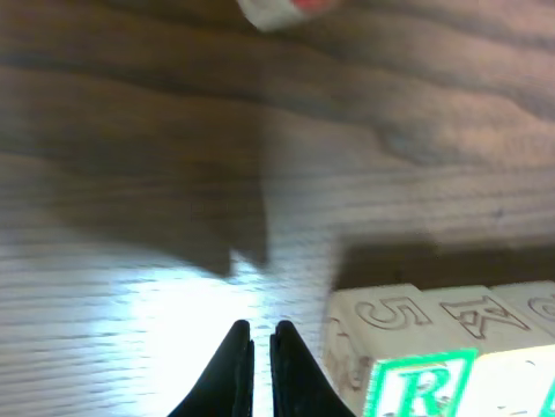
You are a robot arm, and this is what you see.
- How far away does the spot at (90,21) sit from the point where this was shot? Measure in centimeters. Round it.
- 8 cm.
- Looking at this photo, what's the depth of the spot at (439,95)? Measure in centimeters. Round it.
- 10 cm.
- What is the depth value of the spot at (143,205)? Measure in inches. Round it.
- 4 in.
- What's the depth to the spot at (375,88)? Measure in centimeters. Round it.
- 10 cm.
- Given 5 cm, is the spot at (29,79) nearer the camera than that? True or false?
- False.
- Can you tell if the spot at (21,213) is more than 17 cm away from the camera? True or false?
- False.
